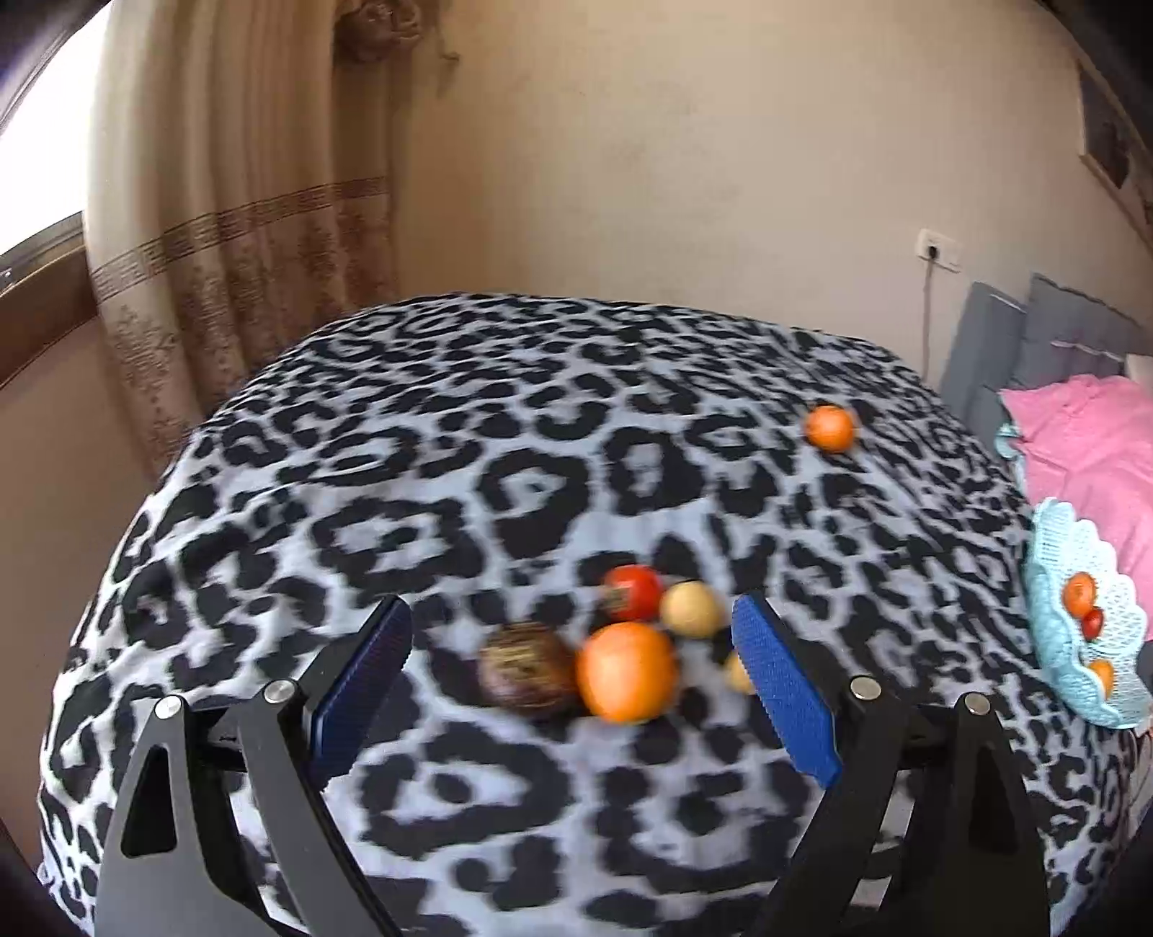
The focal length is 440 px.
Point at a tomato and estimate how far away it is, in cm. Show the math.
Position in the image: (630, 590)
Opposite edges: (602, 593), (661, 591)
Apparent span = sqrt((661 - 602)^2 + (593 - 591)^2) = 59 px
Actual span: about 2.7 cm
Distance from the camera = focal length * actual span / apparent span = 440 * 2.7 / 59 = 20.1 cm
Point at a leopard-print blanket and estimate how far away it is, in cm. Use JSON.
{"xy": [470, 457], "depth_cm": 27.3}
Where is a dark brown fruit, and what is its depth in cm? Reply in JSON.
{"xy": [526, 665], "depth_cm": 15.7}
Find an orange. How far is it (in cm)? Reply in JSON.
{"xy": [626, 668], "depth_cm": 15.2}
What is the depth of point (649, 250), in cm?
100.6
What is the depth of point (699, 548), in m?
0.23
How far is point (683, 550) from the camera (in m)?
0.23
